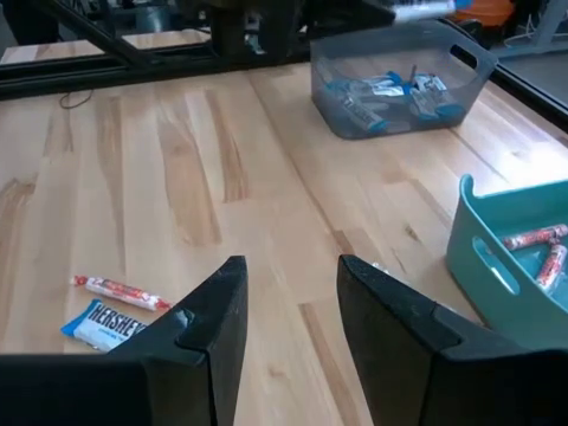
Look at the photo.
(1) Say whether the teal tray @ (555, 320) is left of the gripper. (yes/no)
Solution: No.
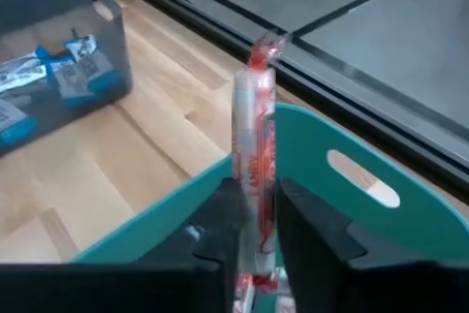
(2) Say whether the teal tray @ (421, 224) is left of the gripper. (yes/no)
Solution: No.
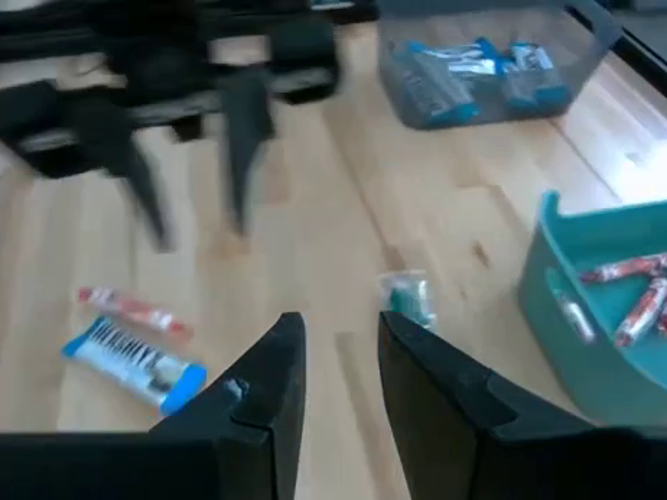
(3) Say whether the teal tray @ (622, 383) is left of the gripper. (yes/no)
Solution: No.
